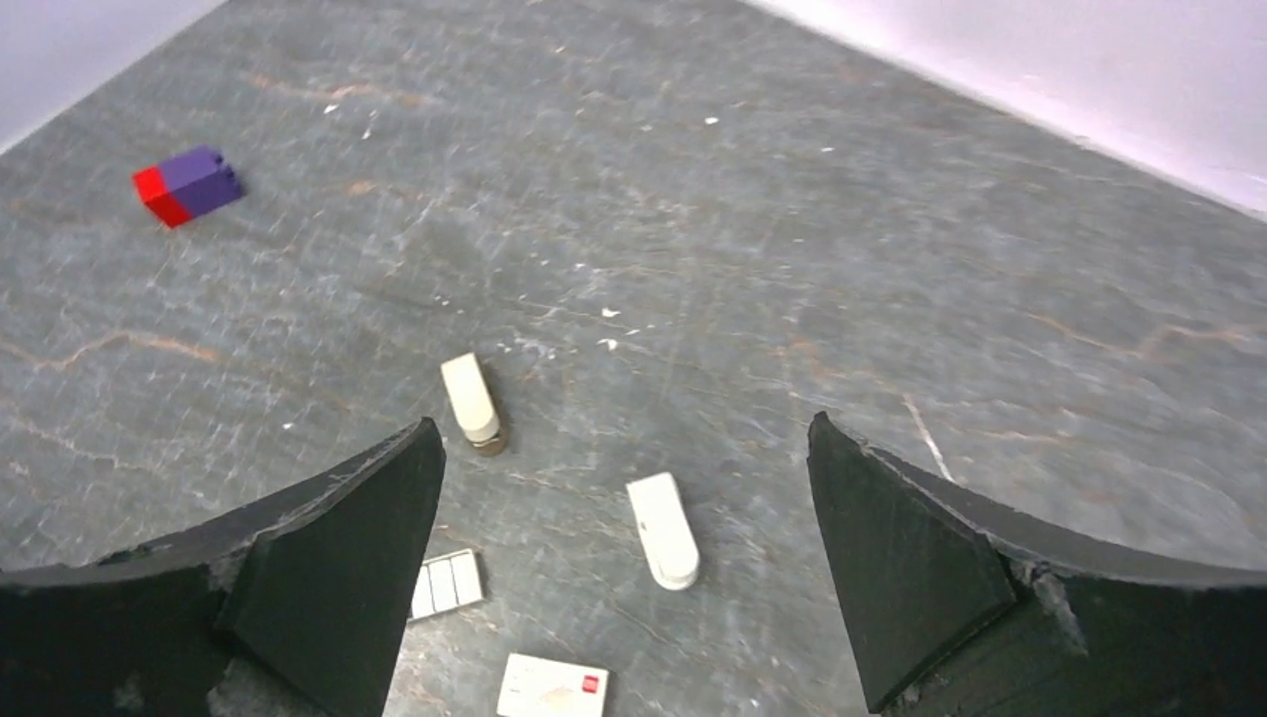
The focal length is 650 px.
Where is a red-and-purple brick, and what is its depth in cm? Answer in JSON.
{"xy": [186, 182], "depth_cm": 47.3}
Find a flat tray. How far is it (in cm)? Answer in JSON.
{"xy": [447, 584], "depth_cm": 37.3}
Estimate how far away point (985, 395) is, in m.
0.431
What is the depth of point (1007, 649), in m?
0.072
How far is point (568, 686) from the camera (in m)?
0.343
